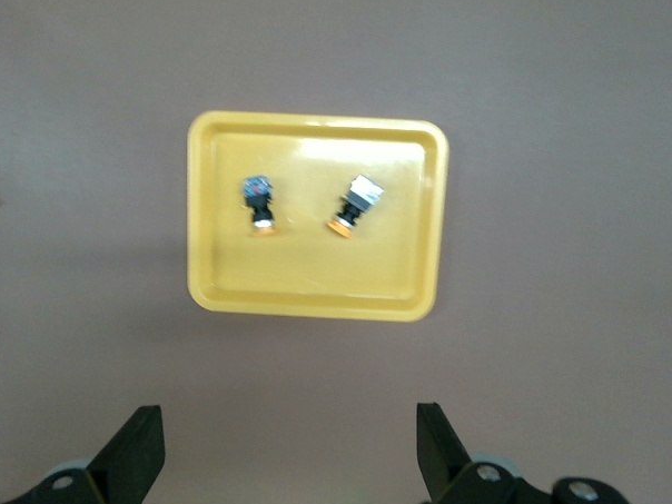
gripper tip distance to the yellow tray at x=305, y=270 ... 45 cm.
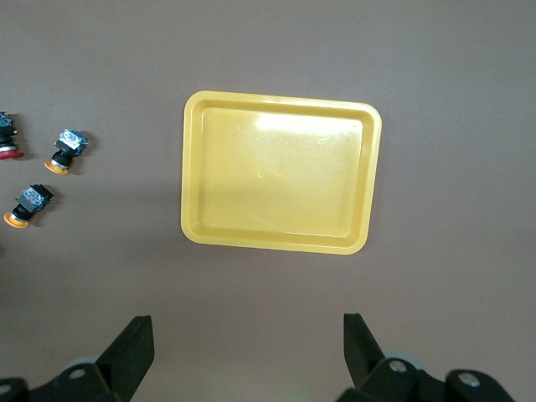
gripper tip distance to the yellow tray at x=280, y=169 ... 44 cm.
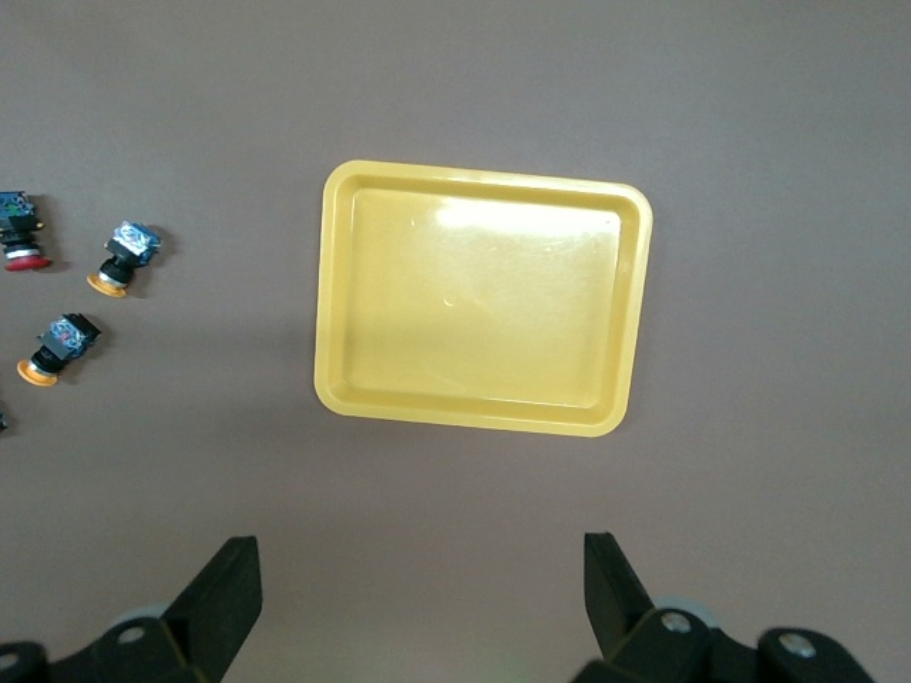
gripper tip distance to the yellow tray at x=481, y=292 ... 45 cm.
